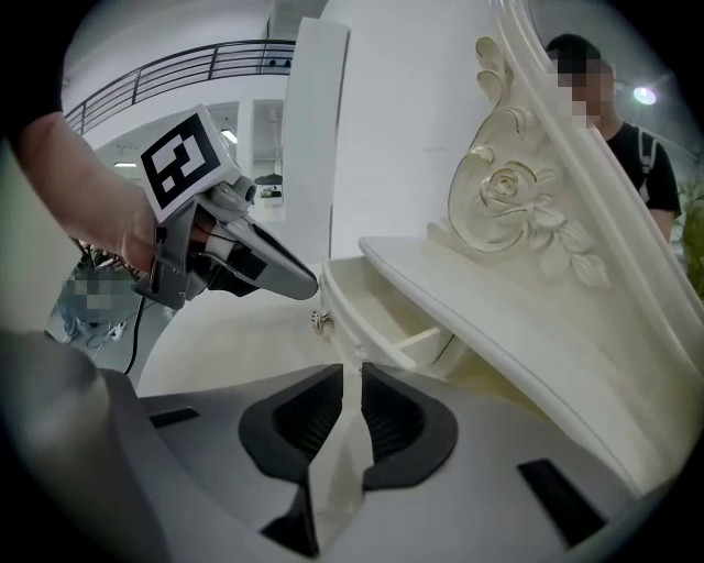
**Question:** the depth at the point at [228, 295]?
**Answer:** 230 millimetres

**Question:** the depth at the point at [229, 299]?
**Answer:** 222 millimetres

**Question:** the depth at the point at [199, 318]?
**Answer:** 179 millimetres

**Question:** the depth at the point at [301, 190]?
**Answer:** 734 millimetres

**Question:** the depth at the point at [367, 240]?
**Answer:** 213 millimetres

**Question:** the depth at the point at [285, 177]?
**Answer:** 674 millimetres

